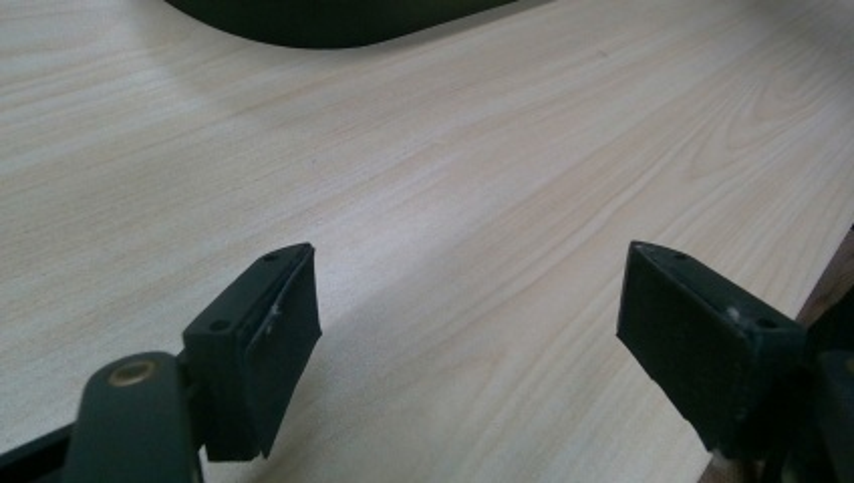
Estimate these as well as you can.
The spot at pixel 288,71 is 0 cm above the tabletop.
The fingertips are 3 cm off the tabletop.
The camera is 13 cm above the tabletop.
